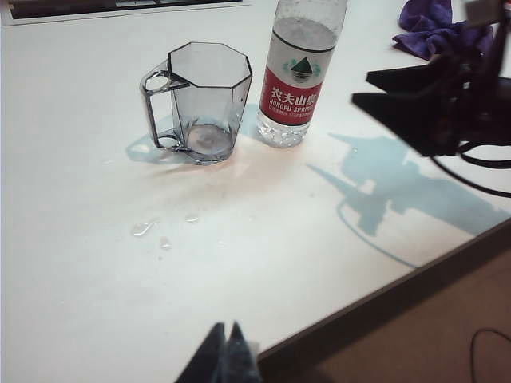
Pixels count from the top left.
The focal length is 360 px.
If a crop box centered on the bottle at (307, 25) were slid until it was centered on the mug at (206, 76), would it slide right or left?
left
Were the wrist camera rolled upside down about its lens axis, would the mug at (206, 76) show up to the left or right of the bottle at (307, 25)?
right
